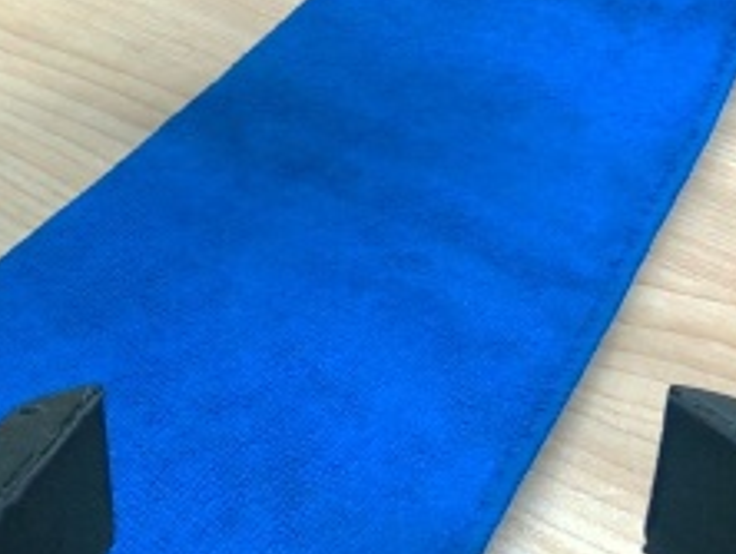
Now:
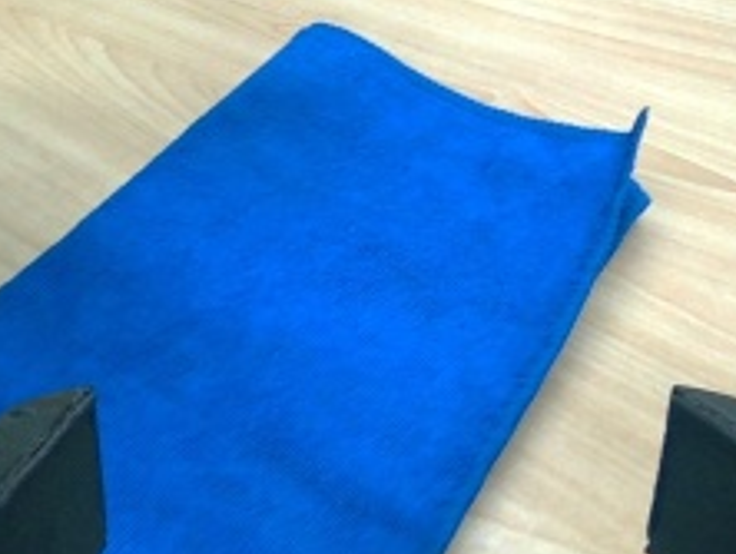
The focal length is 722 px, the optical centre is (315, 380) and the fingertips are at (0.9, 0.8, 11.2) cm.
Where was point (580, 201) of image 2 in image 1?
[710, 21]
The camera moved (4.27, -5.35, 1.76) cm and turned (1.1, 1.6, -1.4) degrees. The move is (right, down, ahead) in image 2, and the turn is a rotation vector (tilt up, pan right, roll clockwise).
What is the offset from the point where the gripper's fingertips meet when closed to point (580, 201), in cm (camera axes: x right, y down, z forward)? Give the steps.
In image 1: (710, 21)
Lens distortion: small
Without the rotation = (710, 21) rotated by (-1.1, -1.6, 1.4) degrees = (689, 52)
Shift in y = 52 - 201 = -149 px
Pixels from centre = 52 - 380 = -328 px
Depth = (focal length * move down - pixels from centre * move ahead) / shift = (722 * (-5.35) - (-328) * 1.76) / (-149) = (-3862.7 - (-577.28)) / (-149) = -3285.42 / (-149) = 22.0 cm
Right of the camera = (x - centre x) * depth / focal length = (580 - 315) * 22.0 / 722 = 8.1 cm
Down from the camera = (y - centre y) * depth / focal length = (201 - 380) * 22.0 / 722 = -5.5 cm
Offset = (right, down, depth) - fingertips = (8.1, -5.5, 22.0) - (0.9, 0.8, 11.2) = (7.2, -6.3, 10.8) cm
Between the fingers? no
